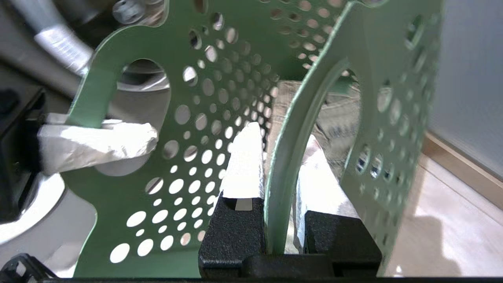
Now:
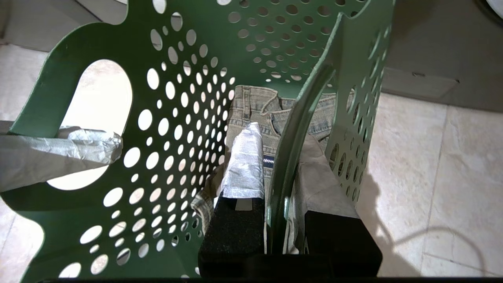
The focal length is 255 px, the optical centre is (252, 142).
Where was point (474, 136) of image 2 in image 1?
out of view
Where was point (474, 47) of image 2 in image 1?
out of view
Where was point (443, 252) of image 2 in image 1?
out of view
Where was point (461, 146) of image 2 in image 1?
out of view
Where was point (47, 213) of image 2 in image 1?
moved
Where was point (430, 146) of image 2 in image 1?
out of view
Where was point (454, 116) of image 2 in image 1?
out of view
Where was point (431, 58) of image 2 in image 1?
out of view
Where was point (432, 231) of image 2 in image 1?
out of view
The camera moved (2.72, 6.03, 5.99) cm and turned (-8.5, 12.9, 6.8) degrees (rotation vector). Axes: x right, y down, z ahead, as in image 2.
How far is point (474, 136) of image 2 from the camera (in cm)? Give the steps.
Same point in image 1: out of view, so can't triangulate
Depth ≈ 64.6 cm
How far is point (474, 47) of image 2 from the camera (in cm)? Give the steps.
Same point in image 1: out of view, so can't triangulate
Depth ≈ 38.1 cm
